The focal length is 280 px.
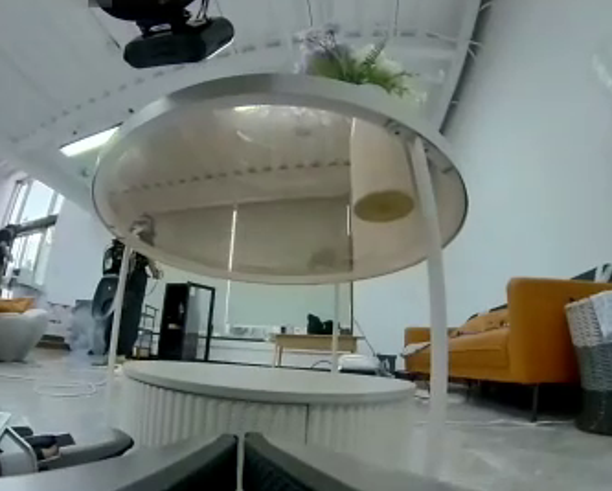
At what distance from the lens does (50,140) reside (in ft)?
9.066

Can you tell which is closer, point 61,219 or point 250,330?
point 250,330

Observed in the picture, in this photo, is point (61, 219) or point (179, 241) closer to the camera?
point (179, 241)

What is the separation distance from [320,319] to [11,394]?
10.509ft

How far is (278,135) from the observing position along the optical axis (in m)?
0.291

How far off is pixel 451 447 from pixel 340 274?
607mm

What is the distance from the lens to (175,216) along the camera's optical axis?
1.436 feet

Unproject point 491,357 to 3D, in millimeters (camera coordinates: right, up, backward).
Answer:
(805, -430, -1046)

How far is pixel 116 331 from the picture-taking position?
16.44 inches

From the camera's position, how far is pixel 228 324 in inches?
138.91

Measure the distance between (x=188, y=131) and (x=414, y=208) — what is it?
329mm

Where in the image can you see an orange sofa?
(508,337)

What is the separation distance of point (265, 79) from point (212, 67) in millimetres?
2803

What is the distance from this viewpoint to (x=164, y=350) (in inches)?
112.33

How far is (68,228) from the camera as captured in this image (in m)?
4.145

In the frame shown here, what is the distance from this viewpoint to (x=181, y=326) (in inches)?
115.09

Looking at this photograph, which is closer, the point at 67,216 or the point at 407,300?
the point at 407,300

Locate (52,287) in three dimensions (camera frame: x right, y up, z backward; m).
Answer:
(-4.572, -0.576, -3.724)
